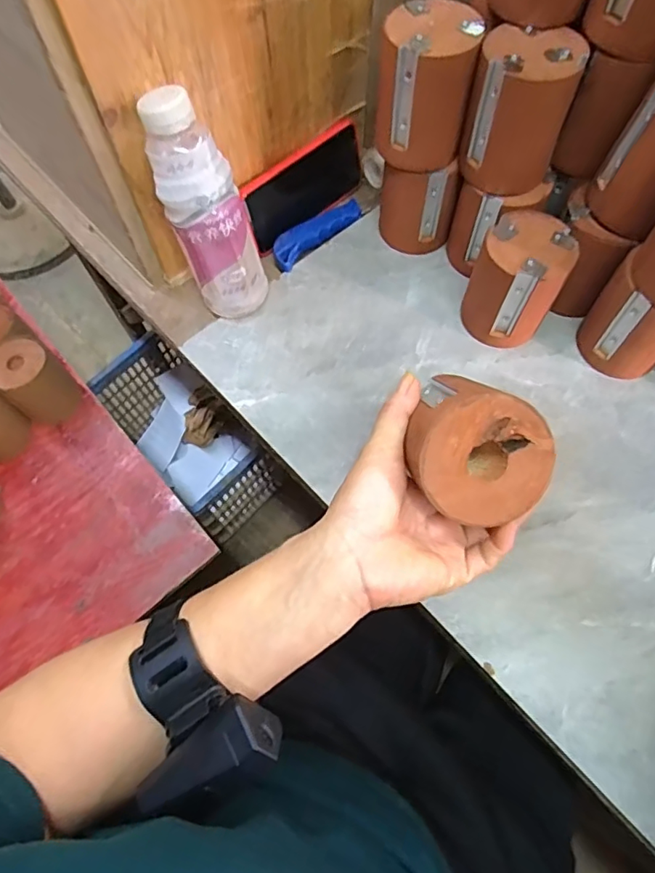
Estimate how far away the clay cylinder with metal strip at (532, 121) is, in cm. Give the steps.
Edge pixels: (552, 29), (492, 196)
Actual span ≈ 14.7 cm
Apparent span = √((552 - 492)² + (196 - 29)²) = 177 px
Focal length ≈ 530 px
Distance = focal length × actual span / apparent span = 530 × 14.7 / 177 = 44.0 cm
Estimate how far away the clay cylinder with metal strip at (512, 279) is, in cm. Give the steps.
Edge pixels: (549, 214), (478, 341)
Actual span ≈ 13.5 cm
Apparent span = √((549 - 478)² + (341 - 214)²) = 145 px
Distance = focal length × actual span / apparent span = 530 × 13.5 / 145 = 49.3 cm
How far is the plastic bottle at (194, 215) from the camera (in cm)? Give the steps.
Edge pixels: (150, 90), (252, 313)
Actual span ≈ 22.0 cm
Apparent span = √((252 - 150)² + (313 - 90)²) = 245 px
Distance = focal length × actual span / apparent span = 530 × 22.0 / 245 = 47.6 cm
